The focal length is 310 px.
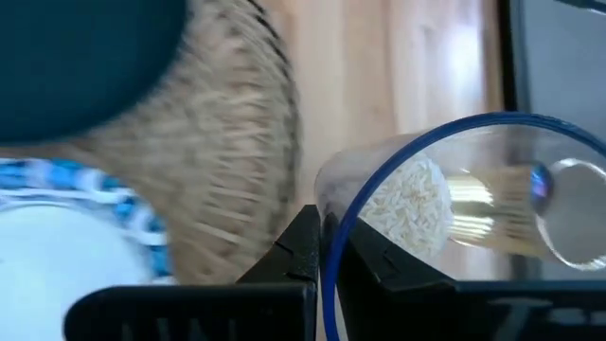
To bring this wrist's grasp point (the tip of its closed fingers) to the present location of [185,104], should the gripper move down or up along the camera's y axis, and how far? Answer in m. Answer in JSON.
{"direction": "up", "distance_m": 0.067}

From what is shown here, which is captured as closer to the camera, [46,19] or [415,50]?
[46,19]

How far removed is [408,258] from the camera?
0.227 ft

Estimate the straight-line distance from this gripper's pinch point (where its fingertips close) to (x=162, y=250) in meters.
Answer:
0.122

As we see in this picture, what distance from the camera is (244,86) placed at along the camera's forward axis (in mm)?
247

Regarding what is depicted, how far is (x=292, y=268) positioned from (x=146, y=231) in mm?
143

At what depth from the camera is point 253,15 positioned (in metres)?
0.252

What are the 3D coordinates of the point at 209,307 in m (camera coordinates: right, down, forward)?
(-0.010, 0.016, 0.035)

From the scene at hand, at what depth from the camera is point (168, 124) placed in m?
0.228

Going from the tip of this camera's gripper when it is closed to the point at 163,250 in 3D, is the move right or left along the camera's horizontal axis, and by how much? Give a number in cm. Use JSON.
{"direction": "left", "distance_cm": 9.3}

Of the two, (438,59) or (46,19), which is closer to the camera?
(46,19)

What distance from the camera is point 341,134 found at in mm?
271

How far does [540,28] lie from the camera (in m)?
0.338

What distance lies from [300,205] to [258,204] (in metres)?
0.035

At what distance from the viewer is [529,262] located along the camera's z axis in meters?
0.307

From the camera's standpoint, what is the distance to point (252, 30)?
0.824ft

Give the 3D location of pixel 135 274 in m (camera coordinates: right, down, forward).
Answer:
(-0.109, 0.069, 0.200)

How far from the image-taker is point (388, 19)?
0.297 metres

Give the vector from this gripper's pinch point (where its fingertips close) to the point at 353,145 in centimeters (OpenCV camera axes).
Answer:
(3.5, -3.9, 16.3)

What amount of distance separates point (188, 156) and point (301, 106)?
100mm

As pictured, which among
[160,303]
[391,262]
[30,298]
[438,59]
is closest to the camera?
[160,303]

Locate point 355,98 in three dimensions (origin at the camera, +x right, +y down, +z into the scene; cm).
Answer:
(4.8, -6.4, 27.9)

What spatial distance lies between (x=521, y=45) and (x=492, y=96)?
0.061 metres

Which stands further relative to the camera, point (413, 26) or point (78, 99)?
point (413, 26)

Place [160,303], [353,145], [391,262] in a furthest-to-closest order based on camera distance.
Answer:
[353,145] → [391,262] → [160,303]

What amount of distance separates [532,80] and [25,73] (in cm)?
44.4

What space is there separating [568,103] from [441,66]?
0.165 meters
